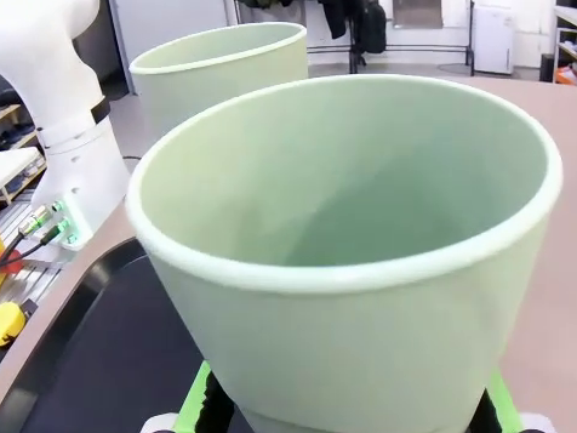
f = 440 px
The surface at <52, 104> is 79 millimeters above the table.
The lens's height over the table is 198 millimeters.
